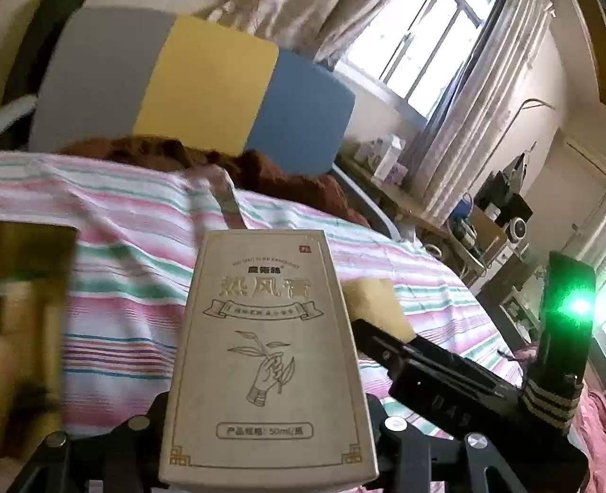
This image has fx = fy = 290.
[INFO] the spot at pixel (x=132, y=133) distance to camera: 75.5 cm
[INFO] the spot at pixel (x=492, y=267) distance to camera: 209.5 cm
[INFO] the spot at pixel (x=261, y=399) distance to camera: 6.4 cm
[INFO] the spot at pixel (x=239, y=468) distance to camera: 5.1 cm
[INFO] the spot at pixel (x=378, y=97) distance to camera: 140.9 cm
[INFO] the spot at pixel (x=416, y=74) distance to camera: 144.2 cm
